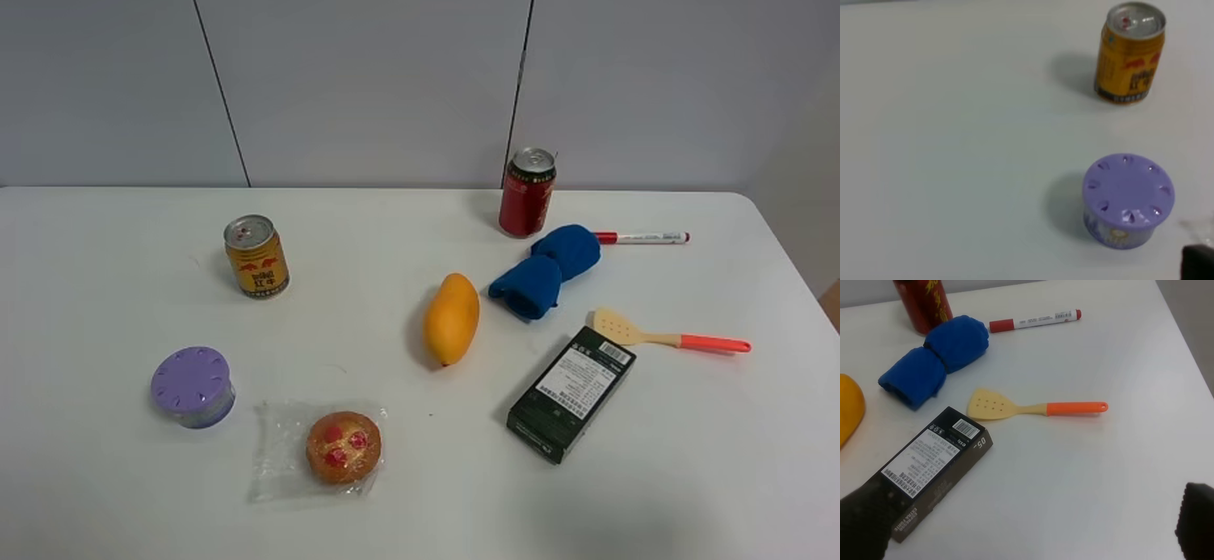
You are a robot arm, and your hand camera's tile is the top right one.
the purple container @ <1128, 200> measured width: 75 millimeters.
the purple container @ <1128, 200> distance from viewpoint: 365 millimeters.
